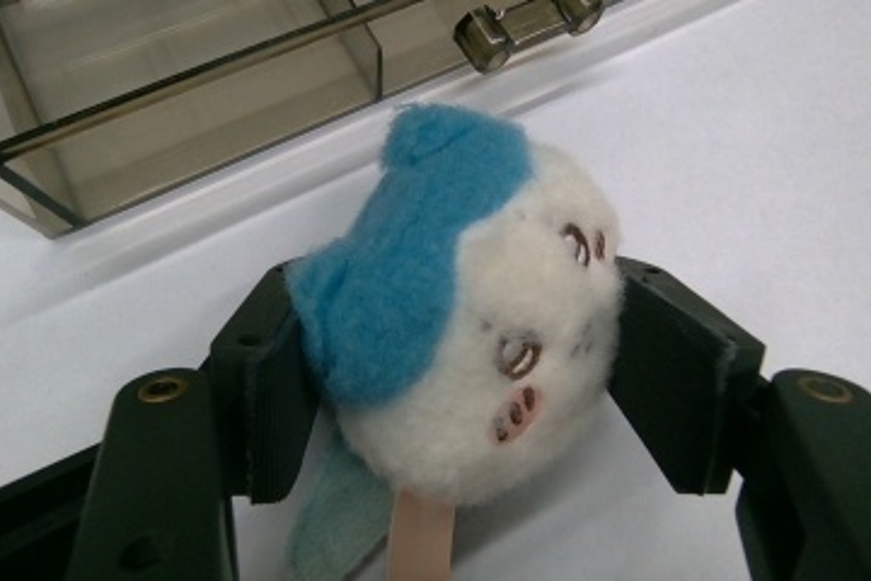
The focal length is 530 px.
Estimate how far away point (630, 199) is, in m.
0.12
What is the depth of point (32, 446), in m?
0.10
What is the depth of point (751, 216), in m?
0.13
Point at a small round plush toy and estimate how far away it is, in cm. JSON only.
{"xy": [460, 328], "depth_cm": 7.1}
